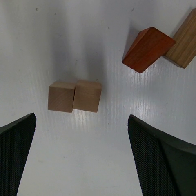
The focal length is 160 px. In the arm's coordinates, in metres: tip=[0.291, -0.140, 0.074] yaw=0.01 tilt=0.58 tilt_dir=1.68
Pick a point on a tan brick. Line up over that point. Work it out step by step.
Tan brick: pixel (191, 36)
Going straight down, the gripper lands at: (84, 104)
Gap right in the picture ≈ 0.116 m
Gap up in the picture ≈ 0.076 m
Picture right, in the arm's axes = (cos(yaw), sin(yaw)) = (cos(0.01), sin(0.01)) = (1.000, 0.010)
Picture up, in the arm's axes = (-sin(yaw), cos(yaw)) = (-0.010, 1.000)
Move = gap right × picture right + gap up × picture up = 0.116 × (1.000, 0.010) + 0.076 × (-0.010, 1.000) = (0.115, 0.077) m
Goal = tip + move = (0.291, -0.140) + (0.115, 0.077) = (0.406, -0.063) m
Distance to move = √(0.115² + 0.077²) = 0.138 m
Already lined up (within 0.02 m)? 0.138 ≥ 0.02, so no
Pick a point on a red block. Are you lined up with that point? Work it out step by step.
Red block: pixel (148, 49)
Going straight down, the gripper lands at: (84, 104)
Gap right in the picture ≈ 0.067 m
Gap up in the picture ≈ 0.061 m
Picture right, in the arm's axes = (cos(yaw), sin(yaw)) = (cos(0.01), sin(0.01)) = (1.000, 0.010)
Picture up, in the arm's axes = (-sin(yaw), cos(yaw)) = (-0.010, 1.000)
Move = gap right × picture right + gap up × picture up = 0.067 × (1.000, 0.010) + 0.061 × (-0.010, 1.000) = (0.066, 0.062) m
Goal = tip + move = (0.291, -0.140) + (0.066, 0.062) = (0.357, -0.078) m
Distance to move = √(0.066² + 0.062²) = 0.091 m
Lined up (within 0.02 m)? 0.091 ≥ 0.02, so no
